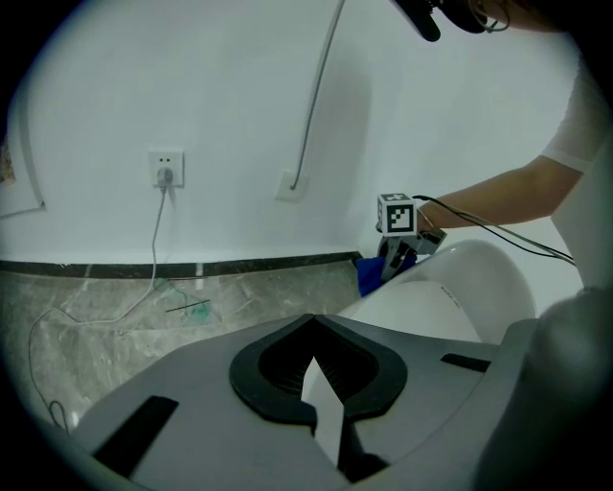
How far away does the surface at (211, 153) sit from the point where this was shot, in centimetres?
26.0 cm

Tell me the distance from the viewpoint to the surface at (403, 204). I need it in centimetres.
23.1 cm

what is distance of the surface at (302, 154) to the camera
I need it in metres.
0.355 m

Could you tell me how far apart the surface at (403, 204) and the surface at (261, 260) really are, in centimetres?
51.7 cm

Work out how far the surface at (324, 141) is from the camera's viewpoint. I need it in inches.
13.7 in

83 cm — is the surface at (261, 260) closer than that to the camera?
Yes

